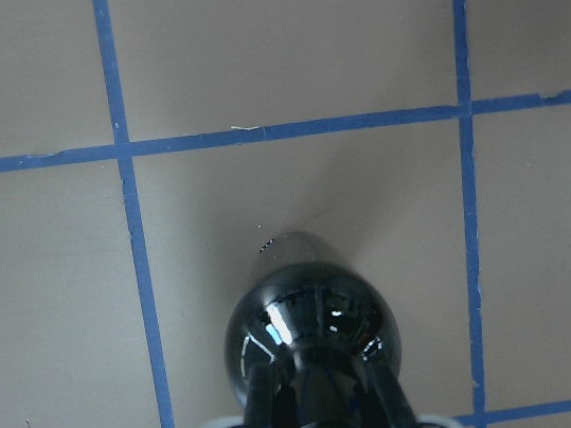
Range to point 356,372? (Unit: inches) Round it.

I'd estimate 7 inches.

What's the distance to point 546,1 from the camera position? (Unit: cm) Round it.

I'd estimate 34 centimeters.

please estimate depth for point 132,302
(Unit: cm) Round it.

Roughly 36 centimeters from the viewpoint.

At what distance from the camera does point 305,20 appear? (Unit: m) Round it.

Somewhere near 0.34 meters.

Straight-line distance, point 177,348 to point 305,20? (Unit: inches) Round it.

They're about 10 inches apart.

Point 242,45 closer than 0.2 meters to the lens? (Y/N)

N

